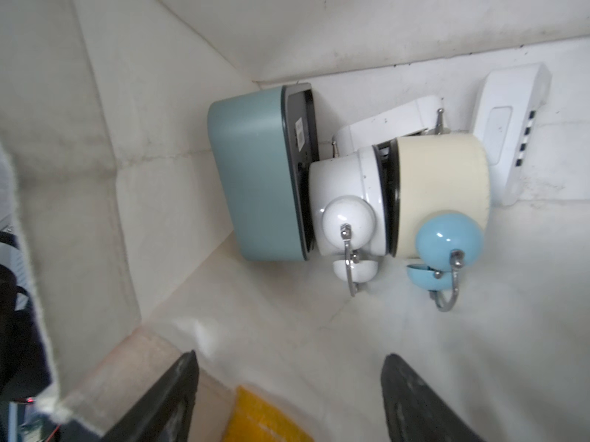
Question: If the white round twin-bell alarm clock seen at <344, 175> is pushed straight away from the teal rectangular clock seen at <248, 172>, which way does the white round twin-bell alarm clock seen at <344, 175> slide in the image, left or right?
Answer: right

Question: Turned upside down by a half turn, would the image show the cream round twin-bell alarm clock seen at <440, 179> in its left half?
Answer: yes

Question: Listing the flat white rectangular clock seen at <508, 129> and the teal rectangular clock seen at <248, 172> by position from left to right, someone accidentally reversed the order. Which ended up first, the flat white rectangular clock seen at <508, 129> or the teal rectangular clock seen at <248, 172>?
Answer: the flat white rectangular clock

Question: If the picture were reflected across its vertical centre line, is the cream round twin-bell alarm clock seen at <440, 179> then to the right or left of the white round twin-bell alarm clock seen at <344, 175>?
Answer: left

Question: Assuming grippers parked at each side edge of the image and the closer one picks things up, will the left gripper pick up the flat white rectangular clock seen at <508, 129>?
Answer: no

